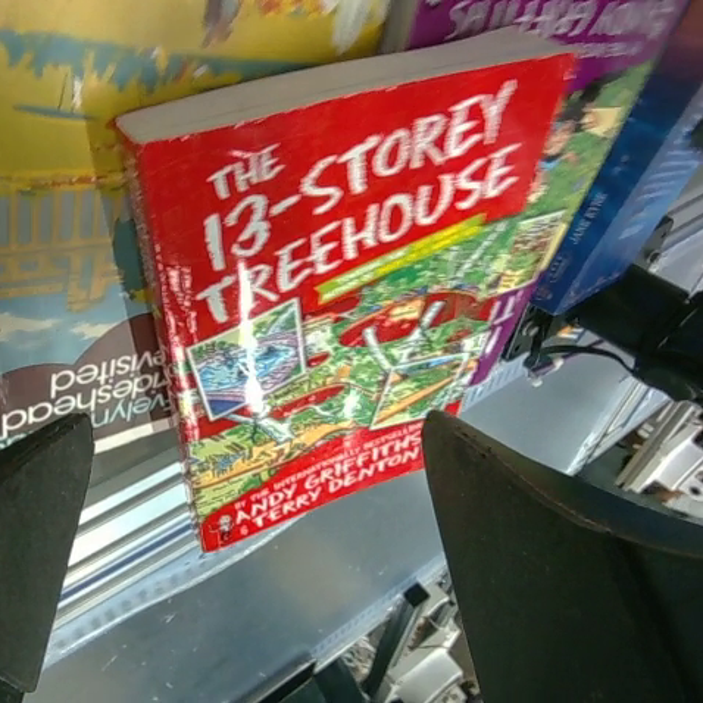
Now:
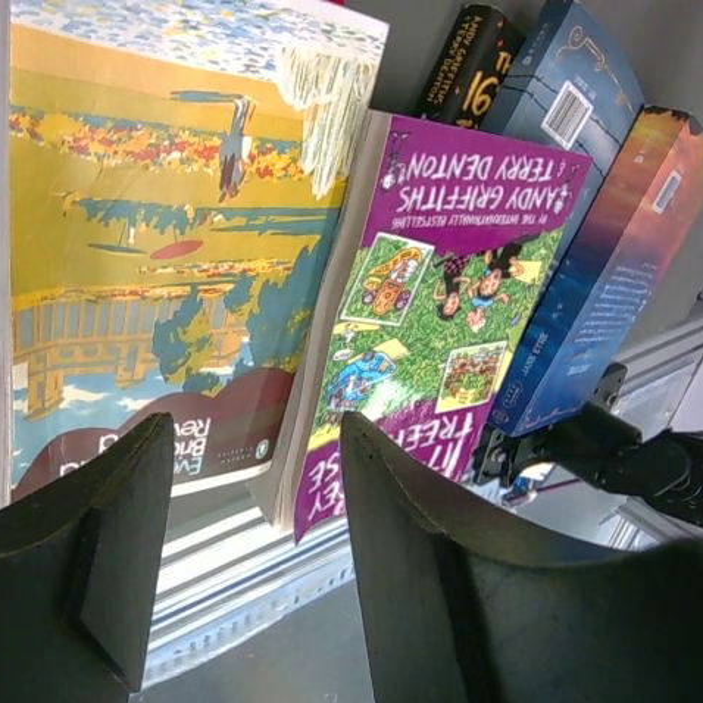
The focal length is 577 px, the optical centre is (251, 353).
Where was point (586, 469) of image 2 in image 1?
[624, 339]
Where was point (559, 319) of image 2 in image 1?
[622, 175]
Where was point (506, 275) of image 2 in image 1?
[577, 128]
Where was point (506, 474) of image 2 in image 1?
[537, 347]
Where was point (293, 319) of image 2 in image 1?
hidden
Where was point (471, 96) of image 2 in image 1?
out of view
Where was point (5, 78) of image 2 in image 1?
out of view
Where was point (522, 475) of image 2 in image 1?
[551, 345]
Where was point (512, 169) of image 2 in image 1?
out of view
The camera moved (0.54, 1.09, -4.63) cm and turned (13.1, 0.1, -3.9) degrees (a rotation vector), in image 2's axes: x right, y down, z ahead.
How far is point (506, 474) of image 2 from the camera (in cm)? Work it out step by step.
Match in image 1: (537, 347)
Lens distortion: small
Corrected for the turn = (537, 347) rotated by (-13.1, -0.1, 3.9) degrees = (539, 501)
Parallax in x = 539 − 506 = 33 px
Pixels from centre = 539 − 251 = 288 px
Depth = (focal length × move right − pixels from centre × move ahead) ÷ parallax = (577 × 0.54 − 288 × (-4.63)) ÷ 33 = (311.58 − (-1333.44)) ÷ 33 = 1645.02 ÷ 33 = 49.8 cm
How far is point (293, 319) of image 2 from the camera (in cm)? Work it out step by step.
Match in image 1: hidden, so can't triangulate
Depth by eye ≈ 24.0 cm
